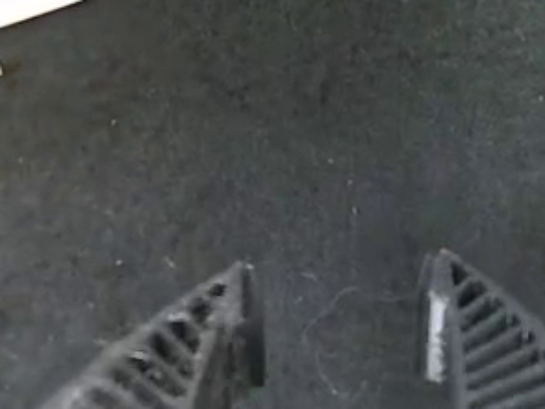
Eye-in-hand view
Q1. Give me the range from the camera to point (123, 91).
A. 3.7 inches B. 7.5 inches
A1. B. 7.5 inches

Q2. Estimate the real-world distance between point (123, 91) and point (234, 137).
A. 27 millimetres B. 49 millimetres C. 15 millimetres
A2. A. 27 millimetres

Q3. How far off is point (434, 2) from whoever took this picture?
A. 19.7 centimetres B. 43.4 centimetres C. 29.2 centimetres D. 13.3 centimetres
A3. A. 19.7 centimetres

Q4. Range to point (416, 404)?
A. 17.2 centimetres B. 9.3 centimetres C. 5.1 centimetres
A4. A. 17.2 centimetres

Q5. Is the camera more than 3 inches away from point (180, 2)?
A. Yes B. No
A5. A. Yes

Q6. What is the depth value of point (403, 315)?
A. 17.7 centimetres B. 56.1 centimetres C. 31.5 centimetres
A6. A. 17.7 centimetres

